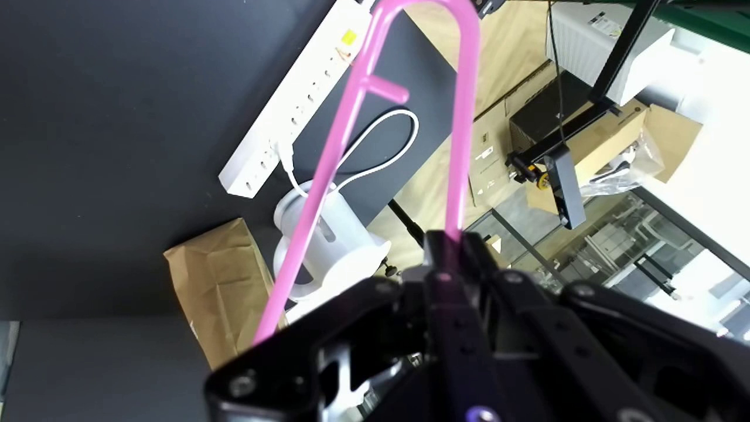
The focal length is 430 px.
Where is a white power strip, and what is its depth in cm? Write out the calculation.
Pixel: (334, 44)
Endpoints: (278, 86), (315, 111)
Apparent size = sqrt((315 - 278)^2 + (111 - 86)^2) = 45 px
Actual size: about 6.2 cm
Depth = focal length * actual size / apparent size = 430 * 6.2 / 45 = 59.2 cm
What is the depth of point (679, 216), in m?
3.186
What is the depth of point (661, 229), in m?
4.368
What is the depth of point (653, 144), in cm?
262.0
